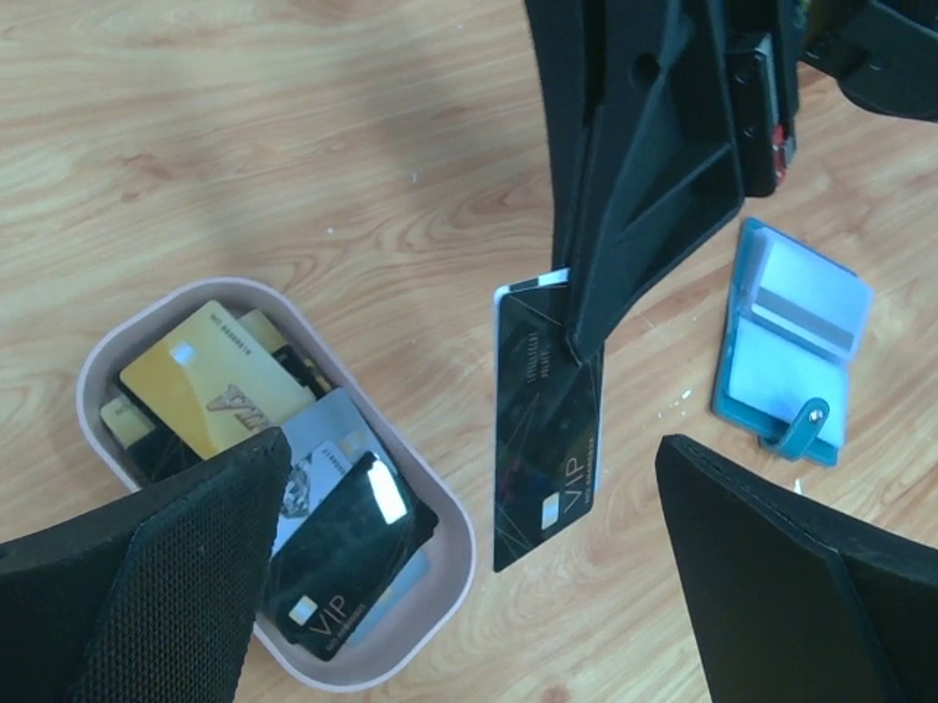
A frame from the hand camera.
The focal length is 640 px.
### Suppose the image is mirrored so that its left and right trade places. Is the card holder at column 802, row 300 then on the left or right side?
left

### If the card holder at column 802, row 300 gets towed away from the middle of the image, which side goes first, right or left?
right

